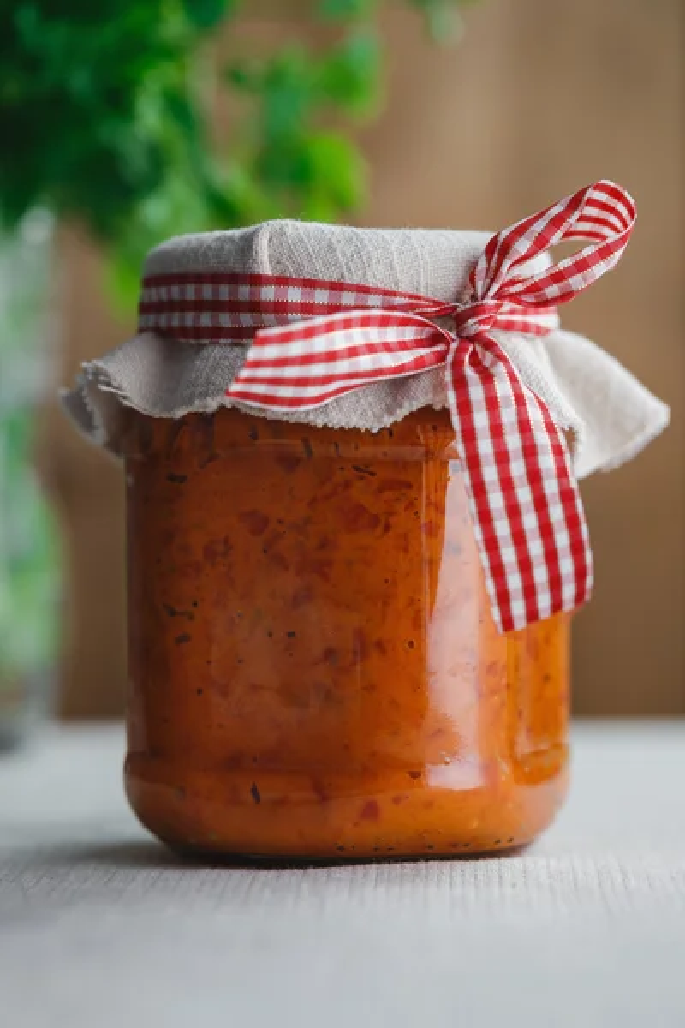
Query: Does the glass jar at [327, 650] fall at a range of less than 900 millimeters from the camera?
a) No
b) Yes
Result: b
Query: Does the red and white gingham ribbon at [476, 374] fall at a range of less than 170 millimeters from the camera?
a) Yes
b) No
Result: b
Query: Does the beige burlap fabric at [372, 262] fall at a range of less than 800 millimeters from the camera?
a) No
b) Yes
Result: b
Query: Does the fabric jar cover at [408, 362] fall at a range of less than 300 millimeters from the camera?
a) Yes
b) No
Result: b
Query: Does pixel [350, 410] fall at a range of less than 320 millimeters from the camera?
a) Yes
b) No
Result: b
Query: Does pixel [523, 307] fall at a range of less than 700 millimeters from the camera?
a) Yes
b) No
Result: a
